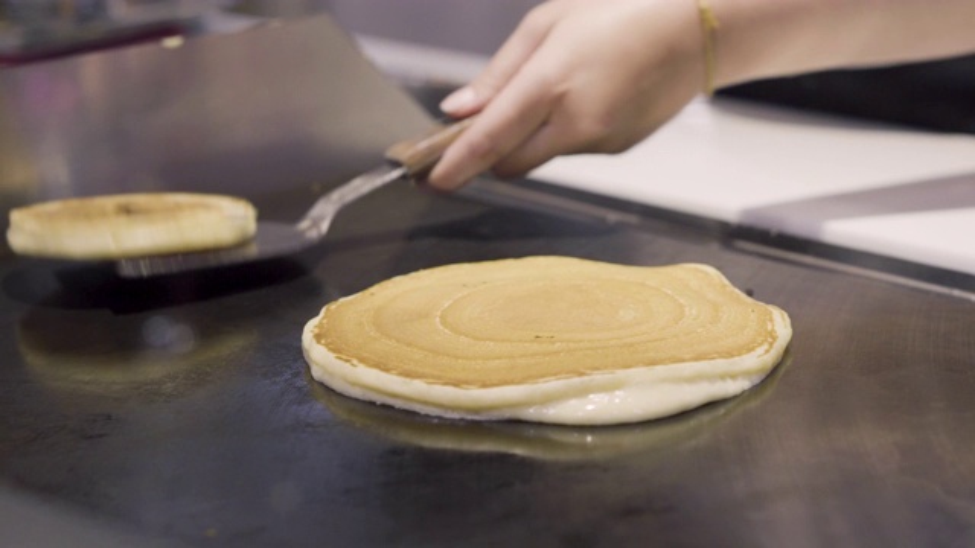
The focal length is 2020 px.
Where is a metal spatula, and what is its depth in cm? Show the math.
Pixel: (314, 219)
Endpoints: (119, 274), (469, 122)
Span in the image = √((469 - 119)² + (274 - 122)²) = 382 px
True span ≈ 15.4 cm
Depth = focal length × true span / span in the image = 2020 × 15.4 / 382 = 81.4 cm
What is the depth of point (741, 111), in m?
1.040
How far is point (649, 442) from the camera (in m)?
0.647
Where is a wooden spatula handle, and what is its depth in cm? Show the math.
Pixel: (425, 146)
Endpoints: (396, 162), (473, 121)
Span in the image = √((473 - 396)² + (162 - 121)²) = 87 px
True span ≈ 3.5 cm
Depth = focal length × true span / span in the image = 2020 × 3.5 / 87 = 81.3 cm
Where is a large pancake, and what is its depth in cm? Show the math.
Pixel: (546, 340)
Endpoints: (303, 344), (788, 335)
Span in the image = √((788 - 303)² + (344 - 335)²) = 485 px
True span ≈ 16.5 cm
Depth = focal length × true span / span in the image = 2020 × 16.5 / 485 = 68.7 cm
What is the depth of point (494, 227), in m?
0.841
